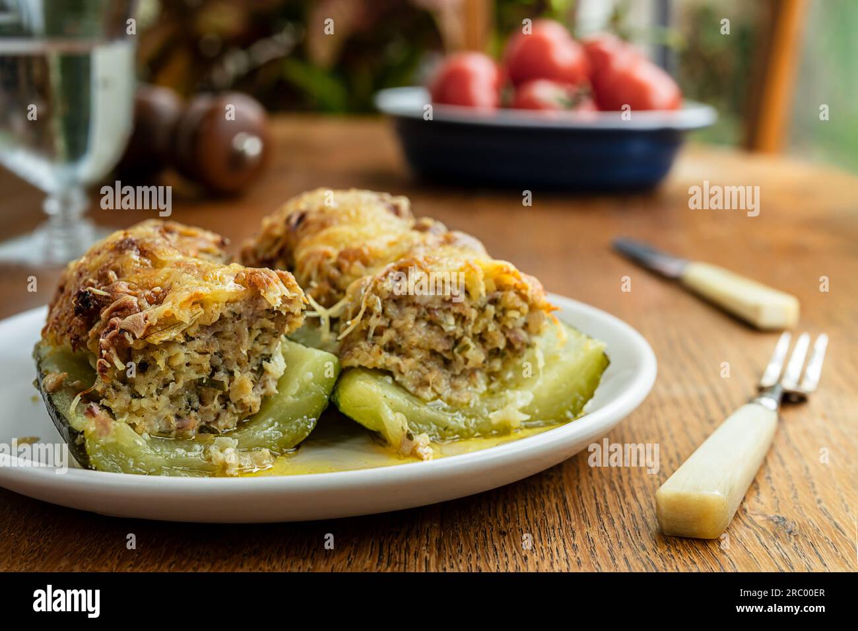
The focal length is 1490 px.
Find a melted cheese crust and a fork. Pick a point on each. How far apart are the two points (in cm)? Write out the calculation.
Melted cheese crust: at (155, 289), depth ≈ 44.6 cm
Fork: at (736, 448), depth ≈ 45.3 cm
Gap in the image plane ≈ 18.2 cm
Depth gap = 45.3 - 44.6 = 0.7 cm
Distance = √(gap in the image plane² + depth gap²) = √(18.2² + 0.7²) = 18.2 cm
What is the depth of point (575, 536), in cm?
42.9
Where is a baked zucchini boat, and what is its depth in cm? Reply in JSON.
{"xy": [425, 323], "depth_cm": 46.5}
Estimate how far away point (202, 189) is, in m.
0.855
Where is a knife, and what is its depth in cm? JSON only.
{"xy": [718, 287], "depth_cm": 64.5}
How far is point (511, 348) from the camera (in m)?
0.472
